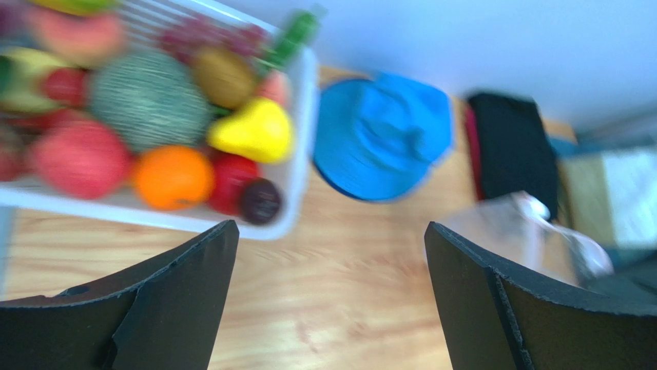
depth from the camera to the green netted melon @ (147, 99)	31 centimetres
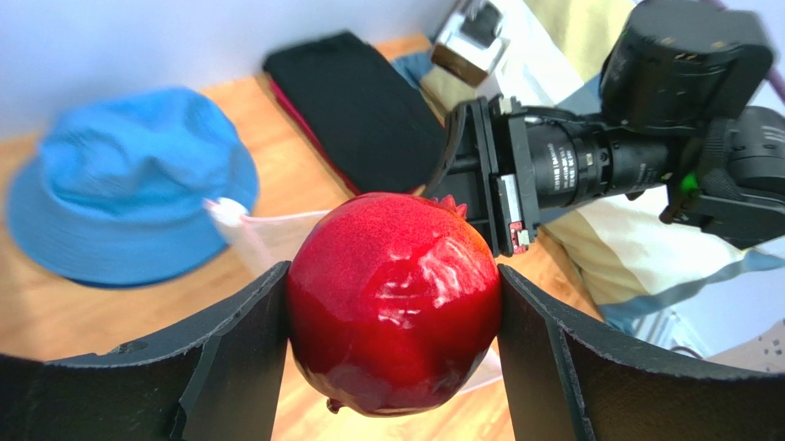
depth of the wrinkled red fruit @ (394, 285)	11 centimetres
